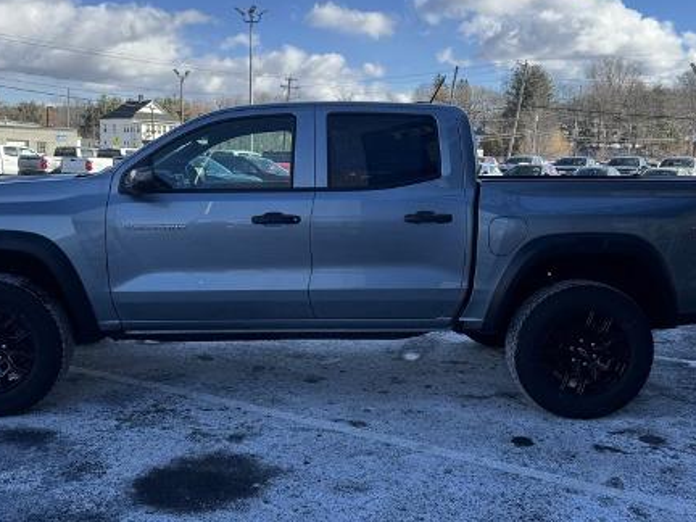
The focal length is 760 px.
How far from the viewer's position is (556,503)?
350cm

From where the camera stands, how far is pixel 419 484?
12.0 ft

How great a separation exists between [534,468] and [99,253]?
267 cm

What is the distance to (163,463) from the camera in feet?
12.6

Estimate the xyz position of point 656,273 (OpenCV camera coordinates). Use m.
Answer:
(1.82, 0.07, 4.57)

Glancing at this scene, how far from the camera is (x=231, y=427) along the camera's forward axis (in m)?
4.34

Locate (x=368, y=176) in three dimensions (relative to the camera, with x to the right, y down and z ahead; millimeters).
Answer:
(117, -500, 4486)

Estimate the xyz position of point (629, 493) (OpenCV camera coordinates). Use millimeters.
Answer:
(1325, 1099, 3627)

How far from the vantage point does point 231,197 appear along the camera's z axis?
4.38 metres

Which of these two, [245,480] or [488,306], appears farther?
[488,306]

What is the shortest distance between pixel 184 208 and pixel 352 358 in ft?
7.10

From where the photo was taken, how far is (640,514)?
11.2ft

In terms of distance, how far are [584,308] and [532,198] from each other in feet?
2.33

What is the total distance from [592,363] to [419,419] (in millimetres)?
1089

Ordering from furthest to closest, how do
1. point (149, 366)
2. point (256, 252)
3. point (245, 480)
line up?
point (149, 366)
point (256, 252)
point (245, 480)

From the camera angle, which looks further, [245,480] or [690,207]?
[690,207]

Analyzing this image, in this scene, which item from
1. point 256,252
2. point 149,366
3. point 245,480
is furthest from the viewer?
point 149,366

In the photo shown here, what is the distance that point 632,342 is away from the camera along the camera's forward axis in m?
4.54

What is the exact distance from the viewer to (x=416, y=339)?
21.7 feet

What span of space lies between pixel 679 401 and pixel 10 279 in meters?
4.26

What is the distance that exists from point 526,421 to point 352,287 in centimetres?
133

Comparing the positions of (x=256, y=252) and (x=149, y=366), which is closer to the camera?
(x=256, y=252)

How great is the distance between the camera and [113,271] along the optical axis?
14.3 feet
